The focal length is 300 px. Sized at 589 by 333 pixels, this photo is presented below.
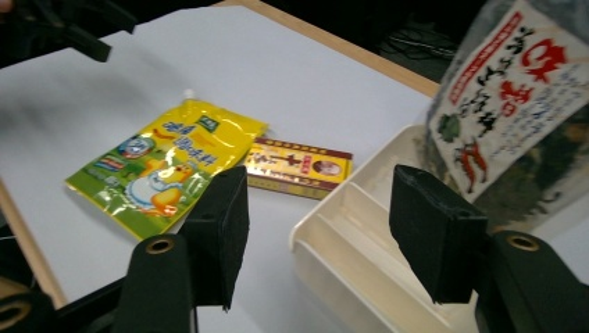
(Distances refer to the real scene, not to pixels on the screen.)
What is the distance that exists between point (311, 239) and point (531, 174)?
6.73 inches

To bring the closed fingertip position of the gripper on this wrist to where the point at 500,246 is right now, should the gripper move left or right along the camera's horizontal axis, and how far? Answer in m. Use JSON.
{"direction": "right", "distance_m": 0.036}

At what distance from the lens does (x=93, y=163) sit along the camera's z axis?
0.346 m

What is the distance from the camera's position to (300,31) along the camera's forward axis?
24.39 inches

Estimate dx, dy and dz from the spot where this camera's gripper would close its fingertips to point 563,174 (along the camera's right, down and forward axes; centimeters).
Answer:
(14.6, -0.2, 6.0)

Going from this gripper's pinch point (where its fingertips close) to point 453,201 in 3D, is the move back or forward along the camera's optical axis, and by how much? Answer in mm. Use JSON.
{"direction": "back", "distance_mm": 37}

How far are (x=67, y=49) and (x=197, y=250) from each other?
0.631 metres

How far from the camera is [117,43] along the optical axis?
542 mm

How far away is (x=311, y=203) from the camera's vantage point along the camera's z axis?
33.9cm

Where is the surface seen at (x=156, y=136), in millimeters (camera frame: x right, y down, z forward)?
(-174, -38, 382)

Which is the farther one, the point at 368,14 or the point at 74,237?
the point at 368,14

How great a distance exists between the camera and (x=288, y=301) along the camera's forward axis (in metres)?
0.270

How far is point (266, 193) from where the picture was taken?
1.132 ft

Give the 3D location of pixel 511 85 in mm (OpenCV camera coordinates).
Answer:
(151, -56, 207)

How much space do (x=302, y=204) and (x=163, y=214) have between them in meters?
0.146

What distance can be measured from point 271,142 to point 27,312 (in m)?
0.317

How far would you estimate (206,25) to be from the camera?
0.597 metres

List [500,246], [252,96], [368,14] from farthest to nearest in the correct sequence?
[368,14] > [252,96] > [500,246]

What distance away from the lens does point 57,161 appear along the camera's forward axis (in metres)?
0.366

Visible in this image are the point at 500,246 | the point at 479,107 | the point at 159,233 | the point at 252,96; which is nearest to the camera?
the point at 500,246

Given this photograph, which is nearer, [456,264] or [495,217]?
[456,264]

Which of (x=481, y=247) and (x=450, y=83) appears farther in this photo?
(x=450, y=83)

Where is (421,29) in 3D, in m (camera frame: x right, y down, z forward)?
(0.874, -0.938, 2.057)

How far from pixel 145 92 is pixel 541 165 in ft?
1.567

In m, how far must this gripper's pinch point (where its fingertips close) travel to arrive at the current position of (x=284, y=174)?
0.222

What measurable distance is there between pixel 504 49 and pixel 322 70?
0.317m

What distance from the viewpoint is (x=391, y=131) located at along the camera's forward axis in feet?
1.367
